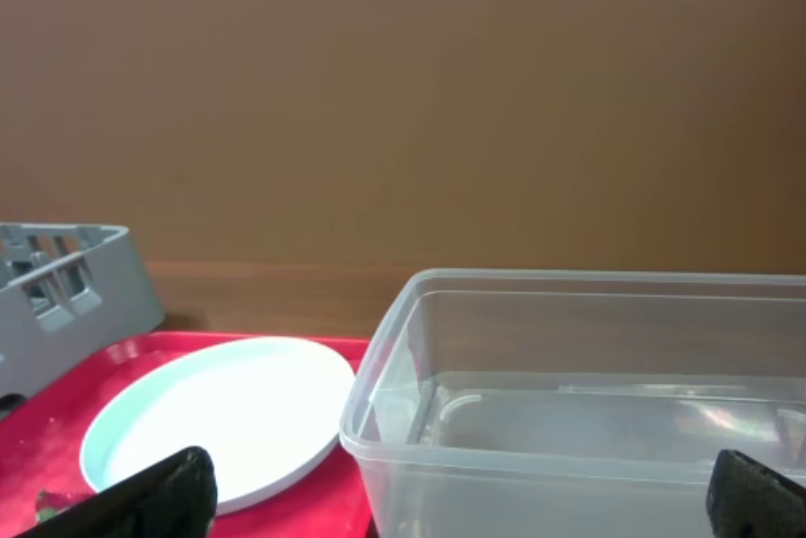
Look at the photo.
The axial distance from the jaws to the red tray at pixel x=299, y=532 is 5.5 in.
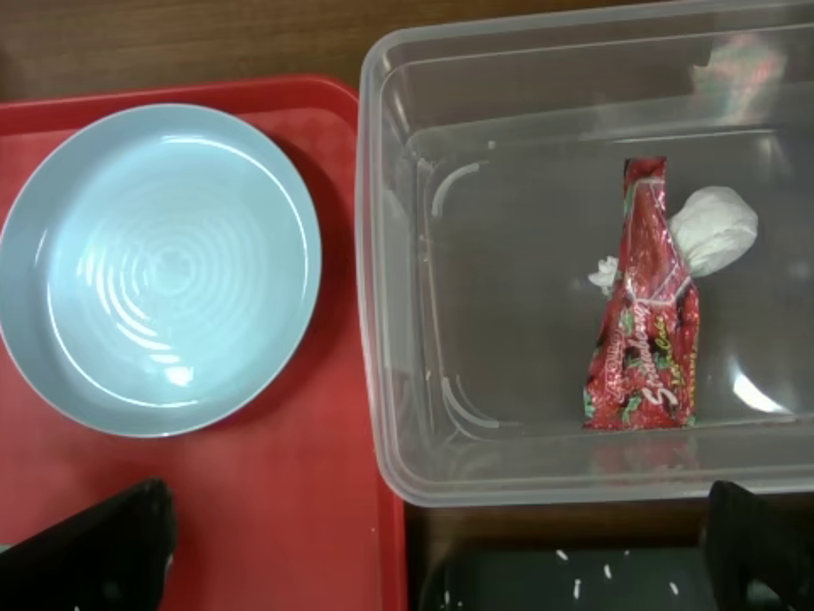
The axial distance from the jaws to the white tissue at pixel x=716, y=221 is 7.5 in.
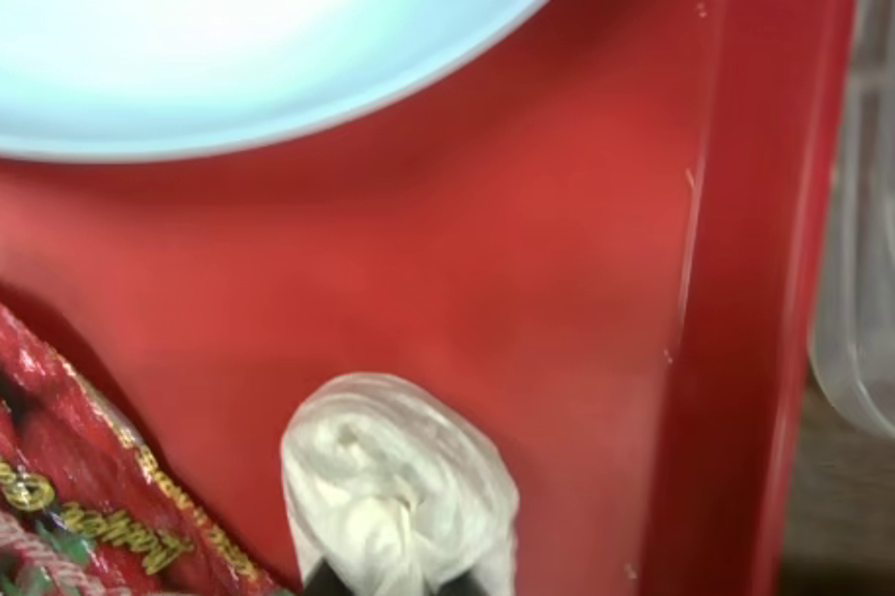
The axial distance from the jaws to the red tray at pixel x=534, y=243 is 1.6 in.
